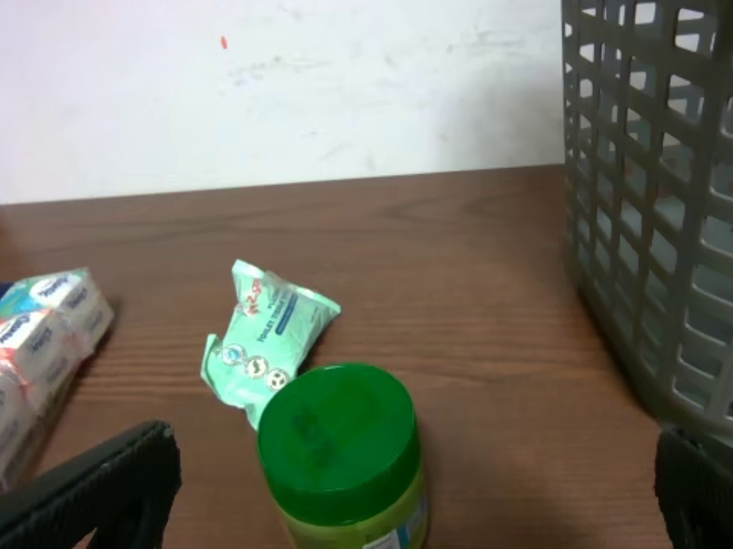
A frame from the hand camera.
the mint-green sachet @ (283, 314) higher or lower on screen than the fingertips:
higher
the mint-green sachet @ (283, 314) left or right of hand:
left
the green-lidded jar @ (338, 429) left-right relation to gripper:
left
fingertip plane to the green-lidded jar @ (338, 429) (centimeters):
8.4
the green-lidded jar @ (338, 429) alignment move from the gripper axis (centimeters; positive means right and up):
(-3.0, -7.4)
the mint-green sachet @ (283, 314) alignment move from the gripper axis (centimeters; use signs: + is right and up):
(-8.8, -10.1)
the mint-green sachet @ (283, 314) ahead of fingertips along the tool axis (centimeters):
22.1
